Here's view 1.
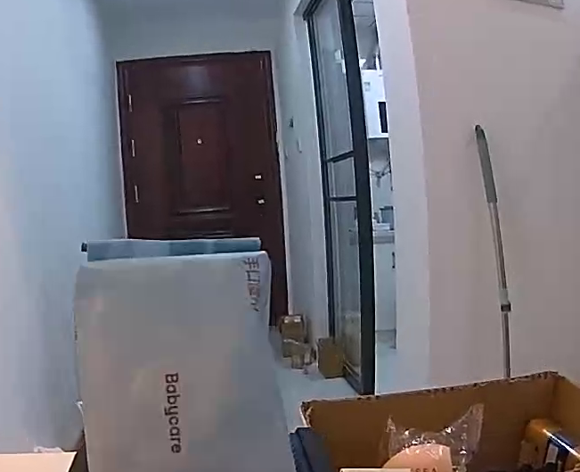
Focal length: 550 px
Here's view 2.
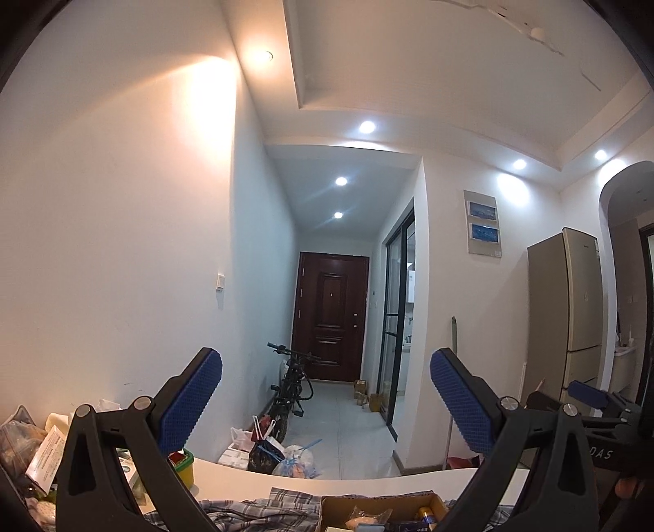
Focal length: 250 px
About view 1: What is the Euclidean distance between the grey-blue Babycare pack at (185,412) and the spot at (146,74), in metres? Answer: 4.35
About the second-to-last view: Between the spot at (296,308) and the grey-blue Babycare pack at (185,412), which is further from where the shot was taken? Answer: spot at (296,308)
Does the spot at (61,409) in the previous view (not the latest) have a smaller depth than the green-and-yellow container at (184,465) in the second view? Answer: no
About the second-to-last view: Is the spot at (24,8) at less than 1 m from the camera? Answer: no
